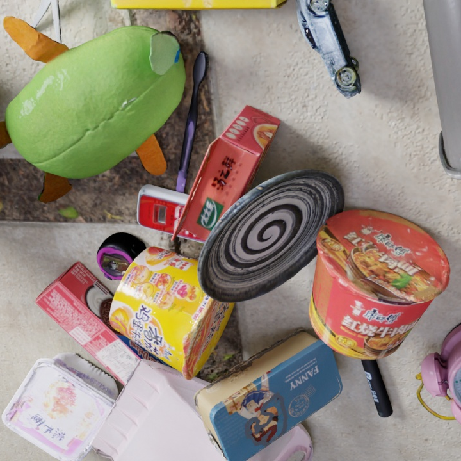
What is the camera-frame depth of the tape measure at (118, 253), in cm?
72.3
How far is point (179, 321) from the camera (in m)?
0.632
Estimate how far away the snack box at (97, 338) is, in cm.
77.7
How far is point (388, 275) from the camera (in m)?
0.567
